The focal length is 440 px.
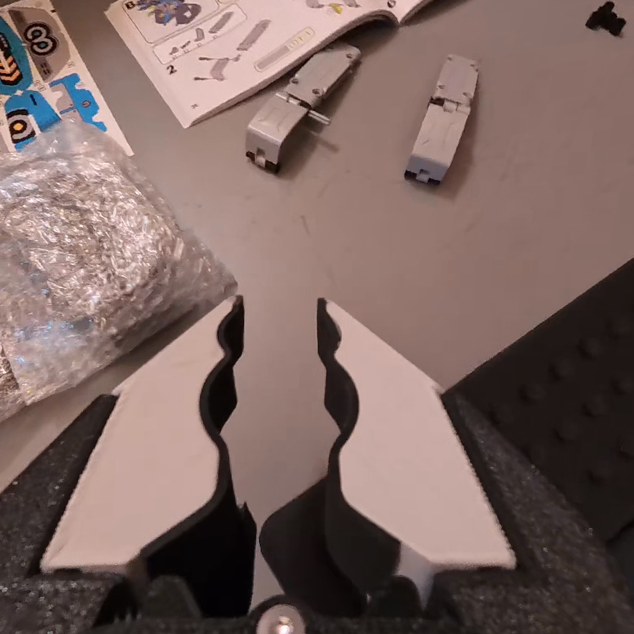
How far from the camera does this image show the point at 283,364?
251mm

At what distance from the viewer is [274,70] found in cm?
31.6

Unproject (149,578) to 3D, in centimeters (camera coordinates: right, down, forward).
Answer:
(-2.4, 3.7, 5.9)

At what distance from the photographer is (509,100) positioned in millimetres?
334

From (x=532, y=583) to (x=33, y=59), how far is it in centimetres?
40.9

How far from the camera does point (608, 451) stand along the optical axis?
8.95 inches

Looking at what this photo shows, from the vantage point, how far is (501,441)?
3.30 inches

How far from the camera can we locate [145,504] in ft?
0.219

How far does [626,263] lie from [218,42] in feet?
1.009

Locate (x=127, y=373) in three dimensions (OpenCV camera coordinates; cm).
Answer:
(-10.8, 3.3, 24.0)

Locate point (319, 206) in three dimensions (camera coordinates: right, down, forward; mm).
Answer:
(-1, -70, 291)

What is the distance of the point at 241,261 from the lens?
0.893 ft

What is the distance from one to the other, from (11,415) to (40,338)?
0.186ft

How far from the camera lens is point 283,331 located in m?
0.258

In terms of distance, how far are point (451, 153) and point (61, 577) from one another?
0.284 m

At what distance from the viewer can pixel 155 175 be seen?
289 millimetres
